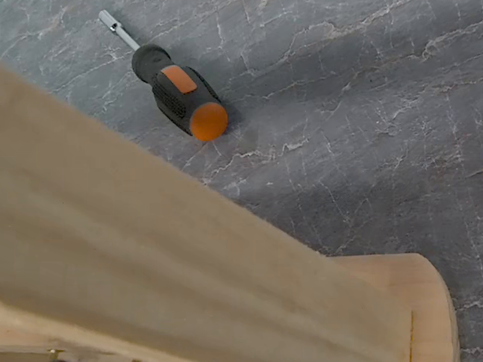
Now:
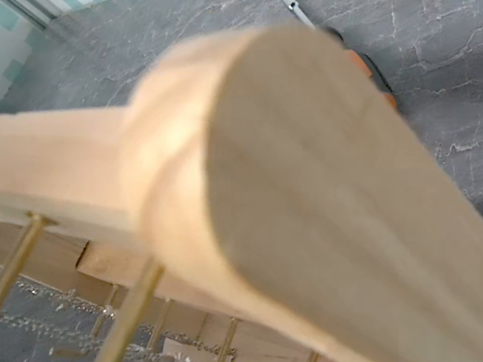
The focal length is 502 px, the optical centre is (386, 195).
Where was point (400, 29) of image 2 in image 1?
[227, 40]
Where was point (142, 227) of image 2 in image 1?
out of view
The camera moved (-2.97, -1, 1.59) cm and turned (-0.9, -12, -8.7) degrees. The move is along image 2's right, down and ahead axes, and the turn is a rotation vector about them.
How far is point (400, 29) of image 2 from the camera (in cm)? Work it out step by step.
Same point in image 1: (227, 40)
Lens distortion: small, but non-square pixels can throw off triangulation
Depth: about 35.1 cm
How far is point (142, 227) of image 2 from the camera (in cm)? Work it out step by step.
Same point in image 1: out of view, so can't triangulate
Depth: about 4.8 cm
